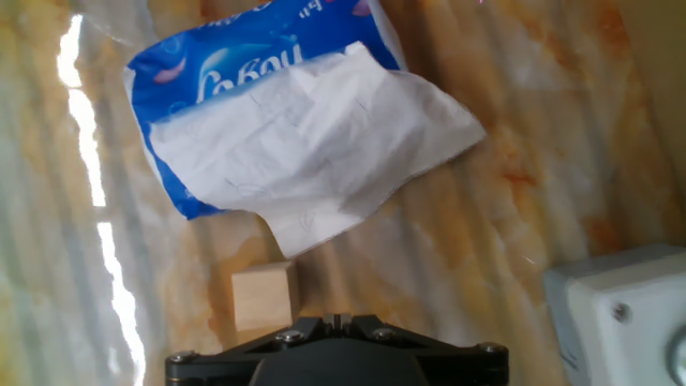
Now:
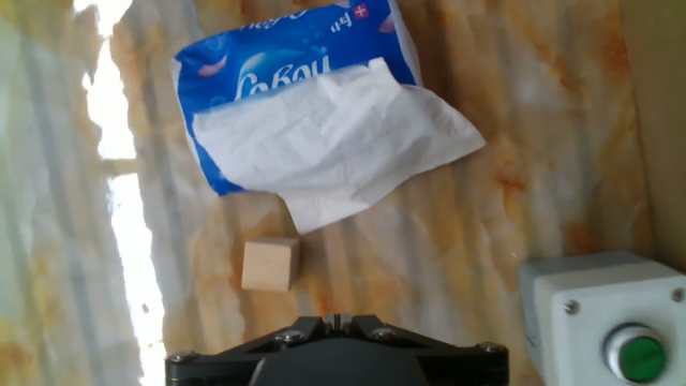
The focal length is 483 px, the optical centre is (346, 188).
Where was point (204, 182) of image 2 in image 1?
[170, 207]
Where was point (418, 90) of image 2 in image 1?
[405, 75]
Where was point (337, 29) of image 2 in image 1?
[306, 15]
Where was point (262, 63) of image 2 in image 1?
[224, 60]
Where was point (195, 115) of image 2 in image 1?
[152, 125]
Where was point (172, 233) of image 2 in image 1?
[137, 271]
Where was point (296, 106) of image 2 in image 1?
[268, 104]
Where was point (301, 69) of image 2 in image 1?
[270, 61]
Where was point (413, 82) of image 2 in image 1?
[397, 67]
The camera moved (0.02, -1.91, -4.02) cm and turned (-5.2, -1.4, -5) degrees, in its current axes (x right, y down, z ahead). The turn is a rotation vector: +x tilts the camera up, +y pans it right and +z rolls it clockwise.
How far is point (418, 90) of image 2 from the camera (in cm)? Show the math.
Match in image 1: (405, 75)
Lens distortion: small
With the camera's turn undone = (405, 75) rotated by (5.2, 1.4, 5) degrees = (431, 34)
Shift in y = 34 - 90 = -56 px
Pixels from centre = 34 - 188 = -154 px
Depth = (focal length · move down - pixels from centre · move ahead) / shift = (483 · (-1.91) - (-154) · (-4.02)) / (-56) = (-922.53 - 619.08) / (-56) = -1541.61 / (-56) = 27.5 cm
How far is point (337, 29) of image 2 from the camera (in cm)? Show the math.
Match in image 1: (306, 15)
Lens distortion: small
With the camera's turn undone = (306, 15) rotated by (5.2, 1.4, 5) degrees = (334, -38)
Shift in y = -38 - 29 = -67 px
Pixels from centre = -38 - 188 = -226 px
Depth = (focal length · move down - pixels from centre · move ahead) / shift = (483 · (-1.91) - (-226) · (-4.02)) / (-67) = (-922.53 - 908.52) / (-67) = -1831.05 / (-67) = 27.3 cm
